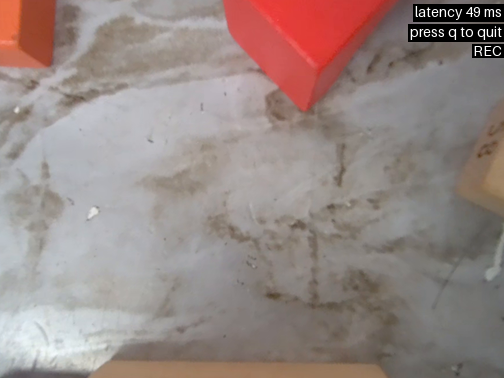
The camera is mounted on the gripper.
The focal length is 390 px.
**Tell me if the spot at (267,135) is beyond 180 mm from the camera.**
no

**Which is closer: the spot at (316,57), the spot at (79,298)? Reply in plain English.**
The spot at (316,57) is nearer the lens.

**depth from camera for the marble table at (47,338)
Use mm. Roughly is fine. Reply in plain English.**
Close to 108 mm.

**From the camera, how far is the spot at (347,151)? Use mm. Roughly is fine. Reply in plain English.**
107 mm.

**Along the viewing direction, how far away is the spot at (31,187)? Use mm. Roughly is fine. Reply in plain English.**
Its depth is about 111 mm.

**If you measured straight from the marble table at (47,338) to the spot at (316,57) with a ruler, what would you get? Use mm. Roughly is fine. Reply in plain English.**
I'd say 101 mm.

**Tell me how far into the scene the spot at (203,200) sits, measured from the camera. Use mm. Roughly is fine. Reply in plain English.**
108 mm from the camera.

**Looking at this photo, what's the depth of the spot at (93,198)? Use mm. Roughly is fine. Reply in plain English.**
110 mm from the camera.

